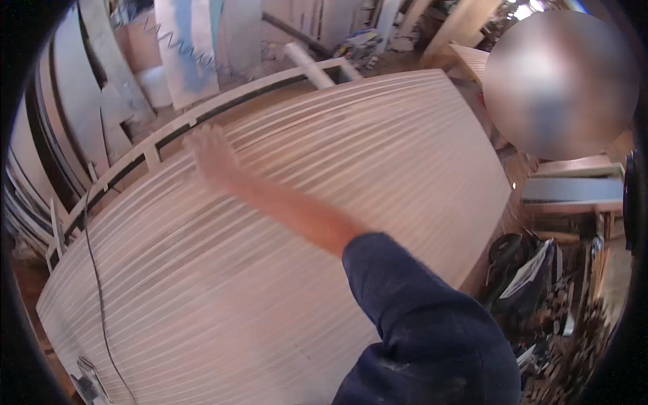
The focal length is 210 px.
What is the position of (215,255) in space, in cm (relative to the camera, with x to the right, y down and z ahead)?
(-22.1, 10.6, 37.1)

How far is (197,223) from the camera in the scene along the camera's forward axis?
358 millimetres

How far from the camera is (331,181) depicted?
0.469m

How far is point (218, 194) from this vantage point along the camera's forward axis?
1.201 feet

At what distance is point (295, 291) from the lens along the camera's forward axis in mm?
408

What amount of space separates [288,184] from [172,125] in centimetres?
38.7

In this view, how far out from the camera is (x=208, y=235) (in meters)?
0.369

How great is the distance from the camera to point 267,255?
1.327 feet

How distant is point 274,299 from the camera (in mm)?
393

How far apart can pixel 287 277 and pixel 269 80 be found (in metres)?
0.563

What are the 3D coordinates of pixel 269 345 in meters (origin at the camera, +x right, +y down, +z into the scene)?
(-0.118, 0.308, 0.363)

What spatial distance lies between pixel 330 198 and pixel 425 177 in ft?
0.977

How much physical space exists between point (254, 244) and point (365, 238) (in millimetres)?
235

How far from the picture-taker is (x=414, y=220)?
50.5cm

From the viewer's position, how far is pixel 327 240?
0.441 metres

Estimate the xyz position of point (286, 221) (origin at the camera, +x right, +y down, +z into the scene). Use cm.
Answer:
(-7.8, 3.7, 42.7)

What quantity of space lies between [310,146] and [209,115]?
1.074ft
